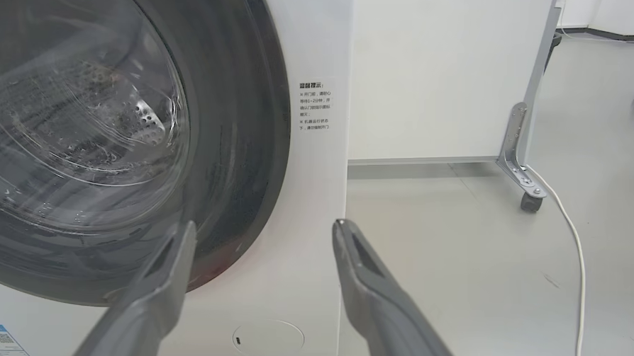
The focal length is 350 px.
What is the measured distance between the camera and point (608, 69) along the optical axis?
2.042 metres

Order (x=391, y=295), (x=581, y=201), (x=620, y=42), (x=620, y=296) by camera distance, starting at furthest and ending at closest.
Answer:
(x=620, y=42), (x=581, y=201), (x=620, y=296), (x=391, y=295)

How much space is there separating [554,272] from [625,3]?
240.5 centimetres

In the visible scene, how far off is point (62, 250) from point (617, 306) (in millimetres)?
940

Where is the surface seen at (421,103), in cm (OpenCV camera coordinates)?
(27.2, -19.6, 96.7)

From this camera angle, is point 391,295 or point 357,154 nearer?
point 391,295

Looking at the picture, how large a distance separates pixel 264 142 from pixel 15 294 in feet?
1.443

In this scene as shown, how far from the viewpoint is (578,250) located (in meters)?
0.832

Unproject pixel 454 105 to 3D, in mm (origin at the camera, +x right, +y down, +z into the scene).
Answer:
(361, -192, 981)

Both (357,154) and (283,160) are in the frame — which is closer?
(283,160)

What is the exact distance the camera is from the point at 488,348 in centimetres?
61.8

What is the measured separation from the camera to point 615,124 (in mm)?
1420

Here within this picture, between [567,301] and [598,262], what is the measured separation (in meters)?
0.164

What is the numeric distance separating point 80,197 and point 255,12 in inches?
12.18

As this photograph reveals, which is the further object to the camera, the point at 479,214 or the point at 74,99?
the point at 479,214

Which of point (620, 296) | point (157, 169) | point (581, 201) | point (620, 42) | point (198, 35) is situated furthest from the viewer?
point (620, 42)

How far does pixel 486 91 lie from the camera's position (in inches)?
38.15

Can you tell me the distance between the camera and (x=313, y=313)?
1.592 ft

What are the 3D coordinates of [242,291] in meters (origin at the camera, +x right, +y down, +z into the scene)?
(-0.101, 0.152, 0.451)

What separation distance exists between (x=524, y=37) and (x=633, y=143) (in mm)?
730

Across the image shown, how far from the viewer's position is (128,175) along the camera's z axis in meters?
0.394

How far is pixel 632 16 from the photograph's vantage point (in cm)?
229.6

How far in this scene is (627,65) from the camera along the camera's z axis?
2.088 m
